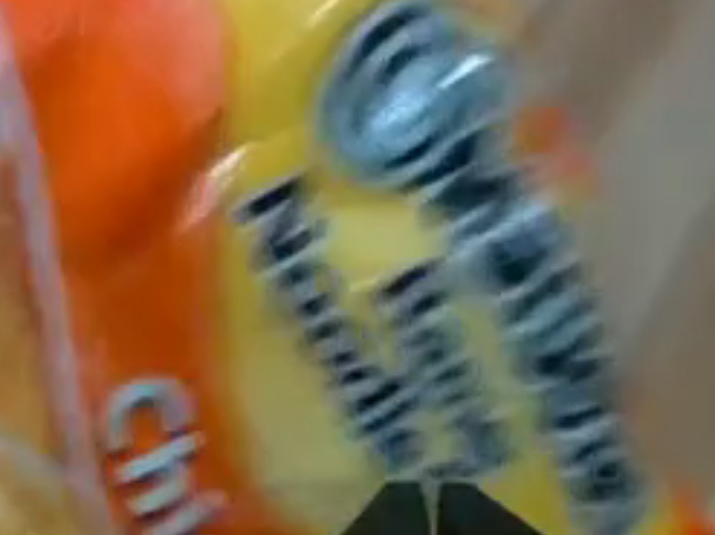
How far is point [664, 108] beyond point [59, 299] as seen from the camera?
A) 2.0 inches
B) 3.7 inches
A) 2.0 inches
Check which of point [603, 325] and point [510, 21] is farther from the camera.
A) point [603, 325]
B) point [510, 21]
A) point [603, 325]
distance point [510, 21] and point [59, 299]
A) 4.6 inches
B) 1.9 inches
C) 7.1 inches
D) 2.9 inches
D) 2.9 inches
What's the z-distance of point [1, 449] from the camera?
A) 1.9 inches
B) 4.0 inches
B) 4.0 inches
